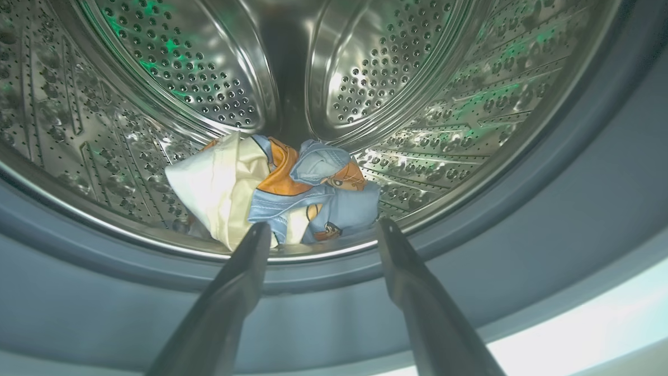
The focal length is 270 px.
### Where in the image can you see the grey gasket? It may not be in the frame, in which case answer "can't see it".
533,206

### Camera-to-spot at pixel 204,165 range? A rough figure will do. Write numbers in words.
two hundred six millimetres

